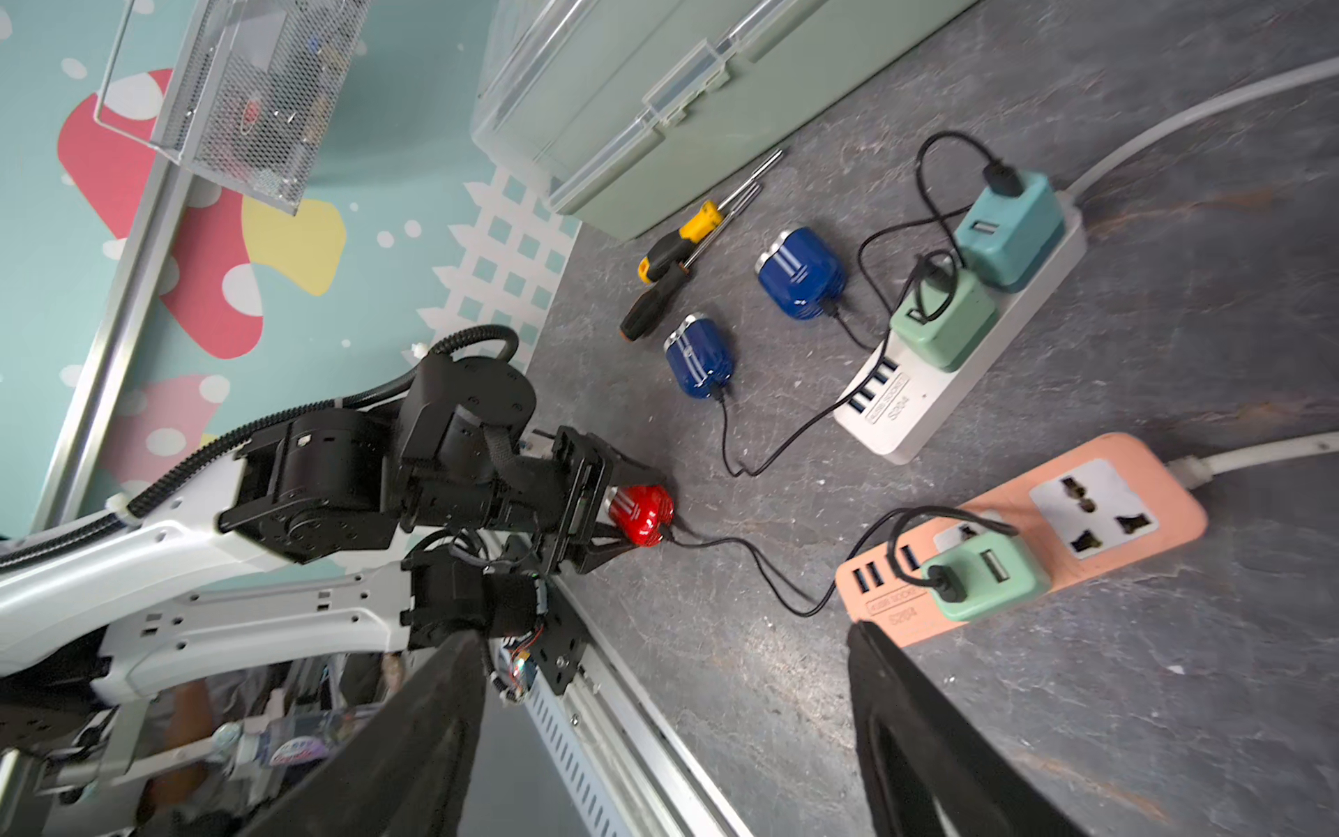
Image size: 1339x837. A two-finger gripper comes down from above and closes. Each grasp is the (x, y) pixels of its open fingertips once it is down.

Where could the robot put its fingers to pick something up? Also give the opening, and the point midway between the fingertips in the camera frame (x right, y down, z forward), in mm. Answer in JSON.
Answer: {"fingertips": [[779, 326], [854, 251]], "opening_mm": 77, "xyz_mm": [126, -86, 377]}

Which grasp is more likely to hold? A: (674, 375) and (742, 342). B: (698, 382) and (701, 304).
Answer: A

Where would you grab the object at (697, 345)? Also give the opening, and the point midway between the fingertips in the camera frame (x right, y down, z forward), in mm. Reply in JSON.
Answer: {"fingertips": [[688, 400], [738, 342]], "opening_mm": 69, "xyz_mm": [50, -29, 434]}

